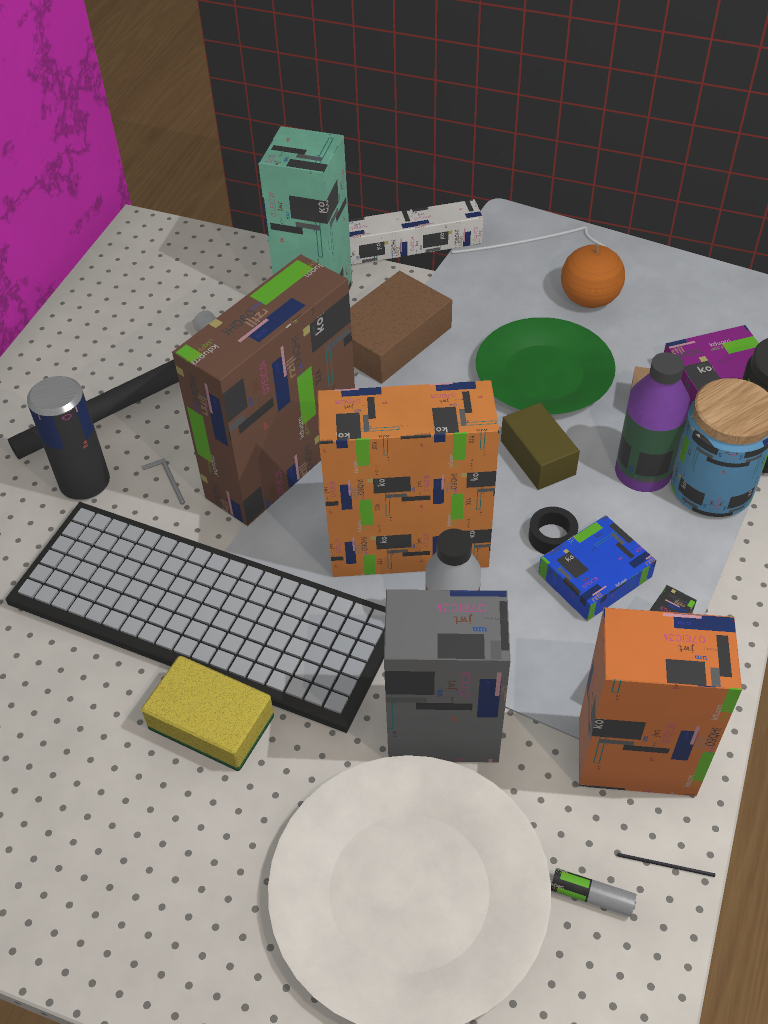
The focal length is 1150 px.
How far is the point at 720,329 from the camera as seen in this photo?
1.325 m

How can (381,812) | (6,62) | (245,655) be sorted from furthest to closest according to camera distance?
(6,62), (245,655), (381,812)

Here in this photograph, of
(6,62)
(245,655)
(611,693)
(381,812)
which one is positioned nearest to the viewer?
(611,693)

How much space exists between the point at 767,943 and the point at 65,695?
99.9 cm

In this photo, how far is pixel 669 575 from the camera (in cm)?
111.0

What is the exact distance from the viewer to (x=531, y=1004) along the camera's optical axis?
867mm

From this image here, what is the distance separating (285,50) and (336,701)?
1.002 m

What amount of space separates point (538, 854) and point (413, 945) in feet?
0.401

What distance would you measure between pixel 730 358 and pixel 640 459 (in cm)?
19.0

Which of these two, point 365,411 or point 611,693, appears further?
point 365,411

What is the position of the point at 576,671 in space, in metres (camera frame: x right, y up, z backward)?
(0.175, -0.145, -1.045)

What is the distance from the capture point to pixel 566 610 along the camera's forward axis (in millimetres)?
1087

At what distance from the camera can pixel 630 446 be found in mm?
1139

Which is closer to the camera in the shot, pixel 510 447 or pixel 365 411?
pixel 365 411

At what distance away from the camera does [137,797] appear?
0.981 metres

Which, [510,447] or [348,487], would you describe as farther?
[510,447]

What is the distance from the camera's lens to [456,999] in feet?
2.816

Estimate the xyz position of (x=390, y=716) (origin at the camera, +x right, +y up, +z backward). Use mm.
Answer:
(5, -166, -932)

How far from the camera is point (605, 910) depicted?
2.987 feet

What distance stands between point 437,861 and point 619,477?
0.452 m

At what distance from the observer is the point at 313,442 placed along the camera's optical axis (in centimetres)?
118.1

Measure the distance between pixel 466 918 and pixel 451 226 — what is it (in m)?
0.833

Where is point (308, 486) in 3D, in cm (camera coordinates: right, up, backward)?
(-7.8, 2.6, -119.2)
